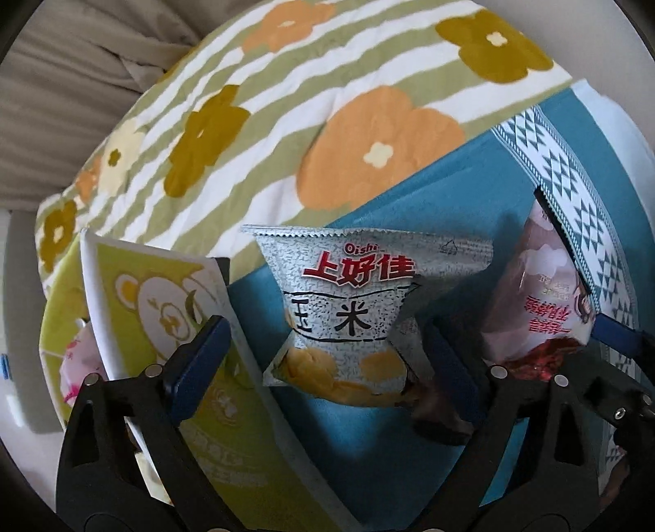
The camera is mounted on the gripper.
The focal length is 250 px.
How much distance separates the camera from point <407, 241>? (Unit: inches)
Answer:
4.1 inches
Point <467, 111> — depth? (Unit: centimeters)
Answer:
33.4 centimeters
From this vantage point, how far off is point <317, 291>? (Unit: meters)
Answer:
0.102 meters
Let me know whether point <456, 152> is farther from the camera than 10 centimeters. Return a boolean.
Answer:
true
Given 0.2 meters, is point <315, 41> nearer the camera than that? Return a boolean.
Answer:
false
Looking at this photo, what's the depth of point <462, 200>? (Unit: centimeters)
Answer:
16.5 centimeters
